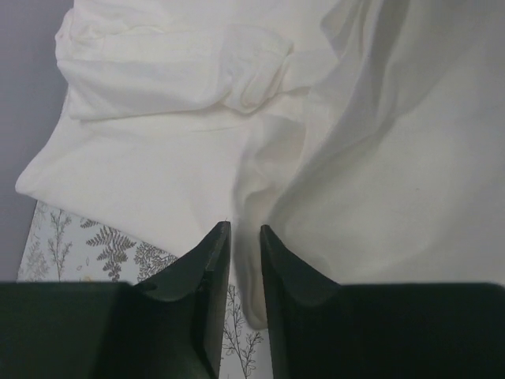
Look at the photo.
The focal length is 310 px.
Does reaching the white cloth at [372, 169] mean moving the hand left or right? From what I can see, right.
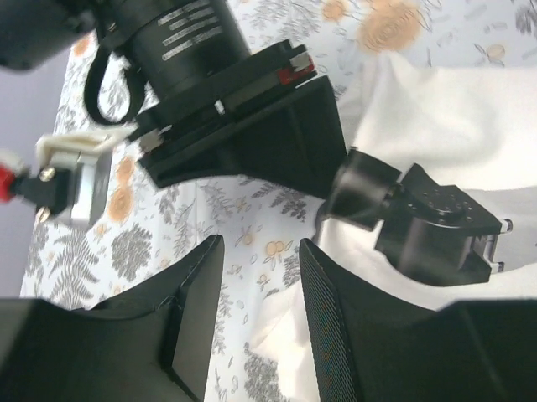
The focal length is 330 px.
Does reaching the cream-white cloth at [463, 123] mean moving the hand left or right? From what I can see, right.
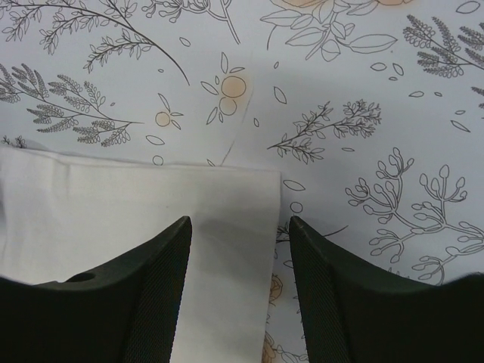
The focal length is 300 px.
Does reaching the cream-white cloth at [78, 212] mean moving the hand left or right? From what I can see, left.
